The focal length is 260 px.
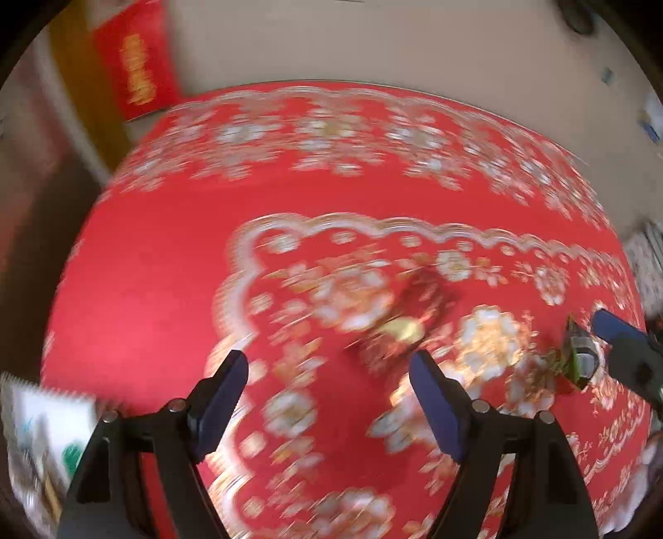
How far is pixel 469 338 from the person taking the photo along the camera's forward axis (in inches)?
6.00

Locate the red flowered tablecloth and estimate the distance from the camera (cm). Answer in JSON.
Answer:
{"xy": [165, 257], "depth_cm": 17.0}

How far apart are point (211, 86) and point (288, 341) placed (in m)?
0.456

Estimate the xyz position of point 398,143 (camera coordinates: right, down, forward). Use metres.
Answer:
(0.076, -0.154, 0.237)

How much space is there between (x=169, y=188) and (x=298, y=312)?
0.604ft

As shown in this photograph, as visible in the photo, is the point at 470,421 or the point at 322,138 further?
the point at 322,138

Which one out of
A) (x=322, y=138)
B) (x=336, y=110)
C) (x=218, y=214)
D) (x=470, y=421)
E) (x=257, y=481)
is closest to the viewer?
(x=470, y=421)

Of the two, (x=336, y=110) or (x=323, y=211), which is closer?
(x=323, y=211)

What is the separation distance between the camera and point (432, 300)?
0.534ft

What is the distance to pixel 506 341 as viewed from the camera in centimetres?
15.2

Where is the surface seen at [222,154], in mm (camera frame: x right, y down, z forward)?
(-109, -135, 222)

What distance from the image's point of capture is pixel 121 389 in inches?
4.94

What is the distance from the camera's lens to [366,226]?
0.610ft

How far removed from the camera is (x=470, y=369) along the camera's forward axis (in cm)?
14.3

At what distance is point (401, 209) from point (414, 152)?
9.2cm

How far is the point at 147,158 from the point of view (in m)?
0.228

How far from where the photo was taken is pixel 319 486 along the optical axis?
11.2 cm

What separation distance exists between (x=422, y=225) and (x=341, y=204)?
0.220 ft
